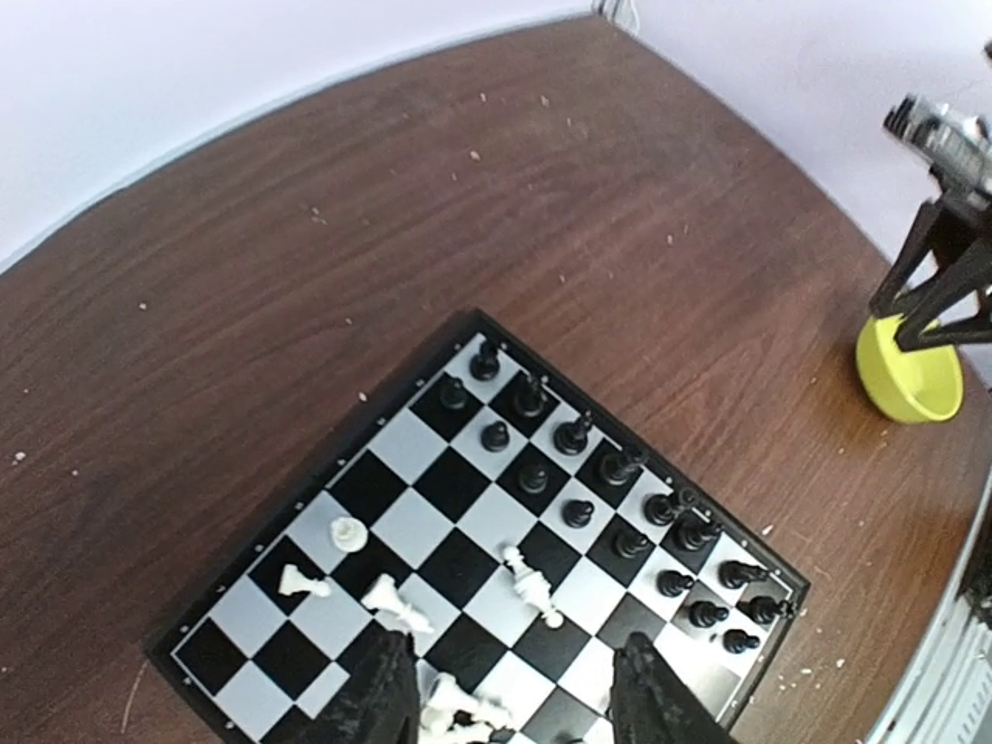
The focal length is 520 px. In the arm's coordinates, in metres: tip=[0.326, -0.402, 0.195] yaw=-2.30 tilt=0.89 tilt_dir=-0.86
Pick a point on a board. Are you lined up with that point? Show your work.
Board: at (256, 657)
Going straight down, the gripper lands at: (464, 636)
Gap right in the picture ≈ -0.107 m
Gap up in the picture ≈ -0.020 m
Picture right, in the arm's axes = (cos(yaw), sin(yaw)) = (cos(-2.30), sin(-2.30)) = (-0.666, -0.746)
Picture up, in the arm's axes = (-sin(yaw), cos(yaw)) = (0.746, -0.666)
Move = gap right × picture right + gap up × picture up = -0.107 × (-0.666, -0.746) + (-0.020) × (0.746, -0.666) = (0.056, 0.093) m
Goal = tip + move = (0.326, -0.402) + (0.056, 0.093) = (0.382, -0.309) m
Length of the move = √(0.056² + 0.093²) = 0.109 m
Lined up (within 0.02 m)? 0.109 ≥ 0.02, so no
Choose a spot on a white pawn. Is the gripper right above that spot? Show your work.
White pawn: at (532, 588)
Going straight down, the gripper lands at: (464, 636)
Gap right in the picture ≈ 0.035 m
Gap up in the picture ≈ 0.027 m
Picture right, in the arm's axes = (cos(yaw), sin(yaw)) = (cos(-2.30), sin(-2.30)) = (-0.666, -0.746)
Picture up, in the arm's axes = (-sin(yaw), cos(yaw)) = (0.746, -0.666)
Move = gap right × picture right + gap up × picture up = 0.035 × (-0.666, -0.746) + 0.027 × (0.746, -0.666) = (-0.003, -0.044) m
Goal = tip + move = (0.326, -0.402) + (-0.003, -0.044) = (0.323, -0.446) m
Length of the move = √((-0.003)² + (-0.044)²) = 0.044 m
Lined up (within 0.02 m)? 0.044 ≥ 0.02, so no
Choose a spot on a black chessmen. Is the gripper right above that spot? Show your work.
Black chessmen: at (704, 613)
Going straight down, the gripper lands at: (464, 636)
Gap right in the picture ≈ 0.133 m
Gap up in the picture ≈ 0.009 m
Picture right, in the arm's axes = (cos(yaw), sin(yaw)) = (cos(-2.30), sin(-2.30)) = (-0.666, -0.746)
Picture up, in the arm's axes = (-sin(yaw), cos(yaw)) = (0.746, -0.666)
Move = gap right × picture right + gap up × picture up = 0.133 × (-0.666, -0.746) + 0.009 × (0.746, -0.666) = (-0.082, -0.105) m
Goal = tip + move = (0.326, -0.402) + (-0.082, -0.105) = (0.244, -0.507) m
Length of the move = √((-0.082)² + (-0.105)²) = 0.133 m
Lined up (within 0.02 m)? 0.133 ≥ 0.02, so no
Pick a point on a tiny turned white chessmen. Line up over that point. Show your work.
Tiny turned white chessmen: at (383, 597)
Going straight down, the gripper lands at: (464, 636)
Gap right in the picture ≈ -0.042 m
Gap up in the picture ≈ 0.019 m
Picture right, in the arm's axes = (cos(yaw), sin(yaw)) = (cos(-2.30), sin(-2.30)) = (-0.666, -0.746)
Picture up, in the arm's axes = (-sin(yaw), cos(yaw)) = (0.746, -0.666)
Move = gap right × picture right + gap up × picture up = -0.042 × (-0.666, -0.746) + 0.019 × (0.746, -0.666) = (0.042, 0.019) m
Goal = tip + move = (0.326, -0.402) + (0.042, 0.019) = (0.368, -0.383) m
Length of the move = √(0.042² + 0.019²) = 0.046 m
Lined up before moving (within 0.02 m)? 0.046 ≥ 0.02, so no
